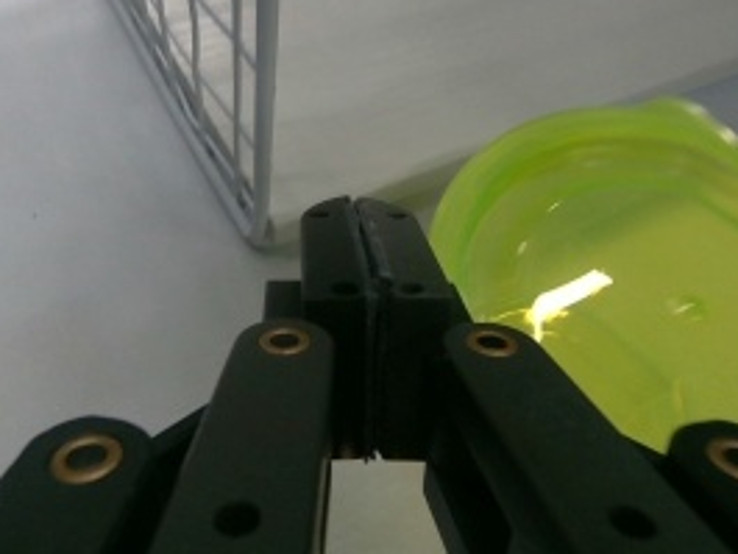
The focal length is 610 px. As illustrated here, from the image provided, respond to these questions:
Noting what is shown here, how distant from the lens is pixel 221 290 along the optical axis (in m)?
0.17

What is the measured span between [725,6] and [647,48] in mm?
59

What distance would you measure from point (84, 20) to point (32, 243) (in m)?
0.11

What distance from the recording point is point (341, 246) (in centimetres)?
10.2

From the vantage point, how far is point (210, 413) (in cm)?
6.5

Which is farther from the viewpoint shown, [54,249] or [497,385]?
[54,249]

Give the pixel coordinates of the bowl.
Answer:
(697, 293)

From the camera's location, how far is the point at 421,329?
0.09m

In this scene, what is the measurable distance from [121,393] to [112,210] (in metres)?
0.06

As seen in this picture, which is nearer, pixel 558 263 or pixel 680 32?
pixel 558 263

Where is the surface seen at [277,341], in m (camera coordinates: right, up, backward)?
(-0.012, -0.009, -0.081)

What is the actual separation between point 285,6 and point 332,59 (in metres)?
0.04

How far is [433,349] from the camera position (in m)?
0.09

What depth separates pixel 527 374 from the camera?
2.95 inches

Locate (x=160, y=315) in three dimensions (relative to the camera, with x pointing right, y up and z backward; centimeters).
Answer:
(-5.9, -1.1, -16.5)

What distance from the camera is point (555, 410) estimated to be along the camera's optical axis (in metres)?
0.07

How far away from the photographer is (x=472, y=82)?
0.724 feet

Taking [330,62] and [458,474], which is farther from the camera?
[330,62]
